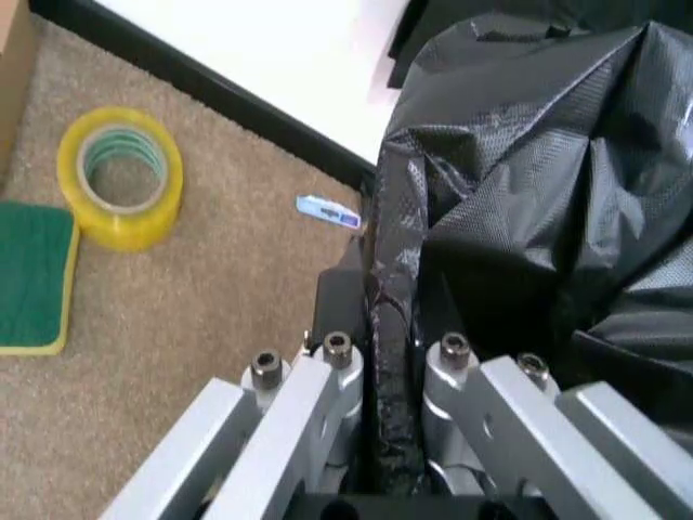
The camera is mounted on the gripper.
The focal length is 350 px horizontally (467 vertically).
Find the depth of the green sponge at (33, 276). Around 0.336 m.
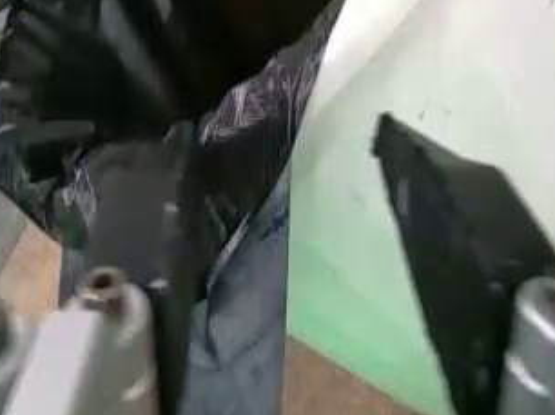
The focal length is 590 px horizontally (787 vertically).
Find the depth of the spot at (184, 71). Around 0.330 m.
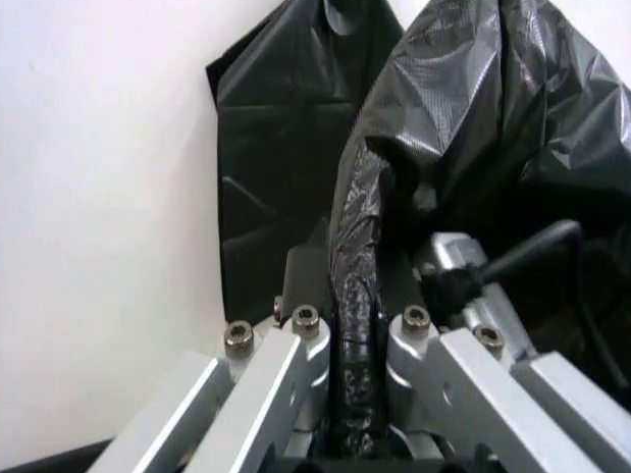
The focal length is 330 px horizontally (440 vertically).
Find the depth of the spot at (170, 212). Around 0.419 m.
